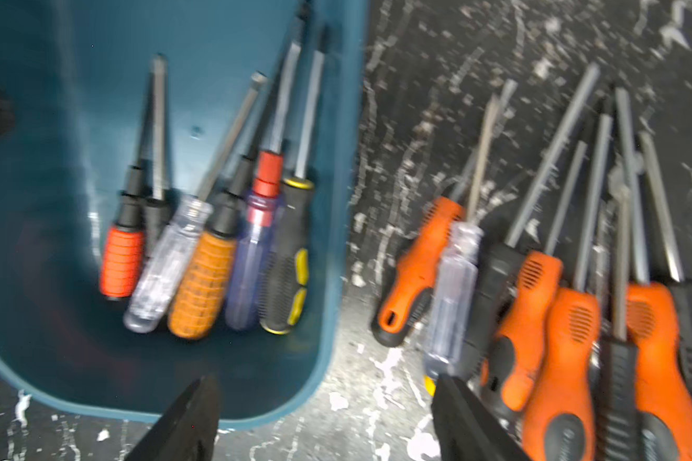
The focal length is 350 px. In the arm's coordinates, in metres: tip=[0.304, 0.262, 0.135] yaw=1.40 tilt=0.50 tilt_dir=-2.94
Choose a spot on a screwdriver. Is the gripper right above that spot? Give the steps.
Screwdriver: pixel (263, 197)
Going straight down, the gripper lands at: (370, 282)
Error right in the picture ≈ -0.054 m
Error up in the picture ≈ 0.049 m
Picture right, in the arm's axes = (cos(yaw), sin(yaw)) = (cos(1.40), sin(1.40)) = (0.170, 0.985)
Picture up, in the arm's axes = (-sin(yaw), cos(yaw)) = (-0.985, 0.170)
Move = error right * picture right + error up * picture up = -0.054 * (0.170, 0.985) + 0.049 * (-0.985, 0.170) = (-0.057, -0.045) m
Target = tip + move = (0.304, 0.262) + (-0.057, -0.045) = (0.247, 0.217) m
Length of the move = sqrt((-0.057)^2 + (-0.045)^2) = 0.073 m
Lined up (within 0.02 m)? 0.073 >= 0.02, so no
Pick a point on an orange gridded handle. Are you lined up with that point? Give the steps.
Orange gridded handle: pixel (123, 245)
Going straight down, the gripper lands at: (370, 282)
Error right in the picture ≈ -0.135 m
Error up in the picture ≈ 0.022 m
Picture right, in the arm's axes = (cos(yaw), sin(yaw)) = (cos(1.40), sin(1.40)) = (0.170, 0.985)
Picture up, in the arm's axes = (-sin(yaw), cos(yaw)) = (-0.985, 0.170)
Move = error right * picture right + error up * picture up = -0.135 * (0.170, 0.985) + 0.022 * (-0.985, 0.170) = (-0.045, -0.129) m
Target = tip + move = (0.304, 0.262) + (-0.045, -0.129) = (0.259, 0.133) m
Length of the move = sqrt((-0.045)^2 + (-0.129)^2) = 0.137 m
Lined up (within 0.02 m)? 0.137 >= 0.02, so no
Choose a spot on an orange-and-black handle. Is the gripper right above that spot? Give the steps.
Orange-and-black handle: pixel (403, 306)
Going straight down, the gripper lands at: (370, 282)
Error right in the picture ≈ 0.020 m
Error up in the picture ≈ -0.005 m
Picture right, in the arm's axes = (cos(yaw), sin(yaw)) = (cos(1.40), sin(1.40)) = (0.170, 0.985)
Picture up, in the arm's axes = (-sin(yaw), cos(yaw)) = (-0.985, 0.170)
Move = error right * picture right + error up * picture up = 0.020 * (0.170, 0.985) + (-0.005) * (-0.985, 0.170) = (0.008, 0.019) m
Target = tip + move = (0.304, 0.262) + (0.008, 0.019) = (0.312, 0.281) m
Length of the move = sqrt(0.008^2 + 0.019^2) = 0.021 m
Lined up (within 0.02 m)? 0.021 >= 0.02, so no
